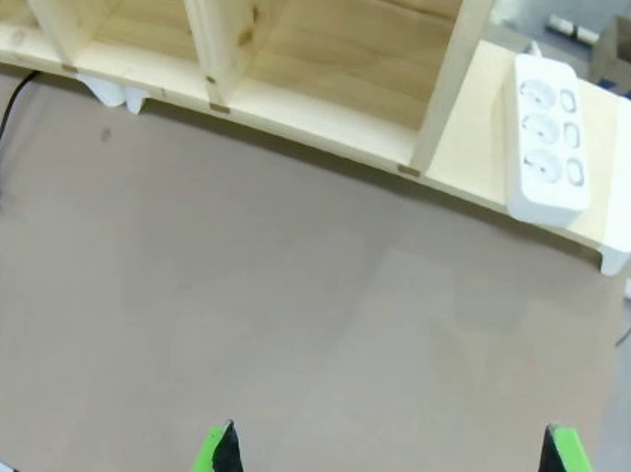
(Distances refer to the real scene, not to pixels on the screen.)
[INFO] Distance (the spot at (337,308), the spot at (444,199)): 16.1 cm
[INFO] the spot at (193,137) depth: 57.9 cm
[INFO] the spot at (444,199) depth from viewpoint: 55.5 cm
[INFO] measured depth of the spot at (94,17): 53.8 cm
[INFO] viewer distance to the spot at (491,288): 52.0 cm
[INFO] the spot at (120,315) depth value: 50.6 cm
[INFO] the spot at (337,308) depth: 51.1 cm
